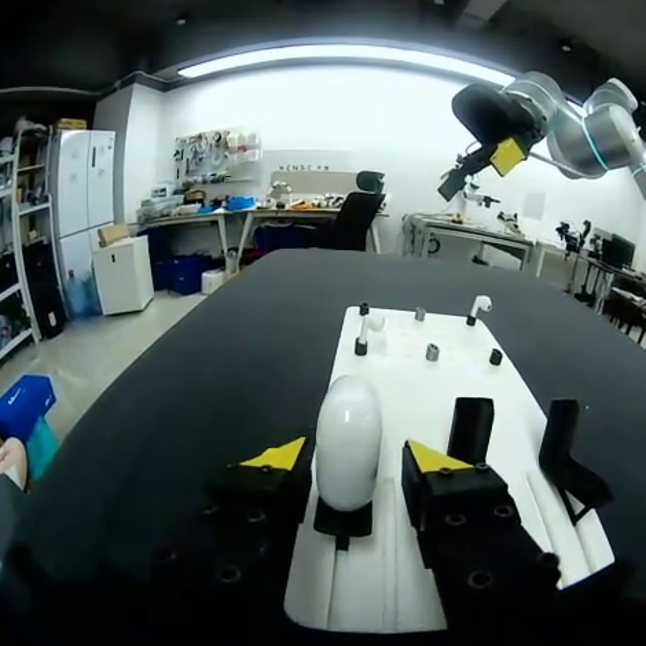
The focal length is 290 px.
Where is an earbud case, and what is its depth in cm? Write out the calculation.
Position in the image: (349, 421)
Edges: (316, 443), (380, 443)
Span in pixels = 380 - 316 = 64 px
Actual span ≈ 2.2 cm
Depth = focal length * actual span / span in pixels = 290 * 2.2 / 64 = 10.0 cm
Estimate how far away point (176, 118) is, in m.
2.266
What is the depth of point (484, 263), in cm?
279.5
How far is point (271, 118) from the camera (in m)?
2.389
